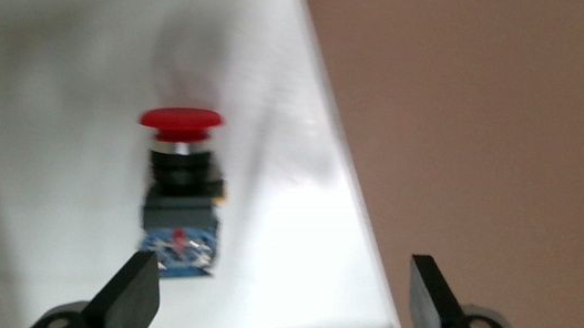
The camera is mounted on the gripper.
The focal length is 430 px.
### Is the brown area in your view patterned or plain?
It looks plain, with no clear pattern on it.

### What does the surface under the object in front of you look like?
It is a shiny white surface with a straight edge, next to a plain brown area.

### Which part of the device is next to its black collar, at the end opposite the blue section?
the red mushroom-shaped cap

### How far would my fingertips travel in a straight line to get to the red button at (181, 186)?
84 millimeters

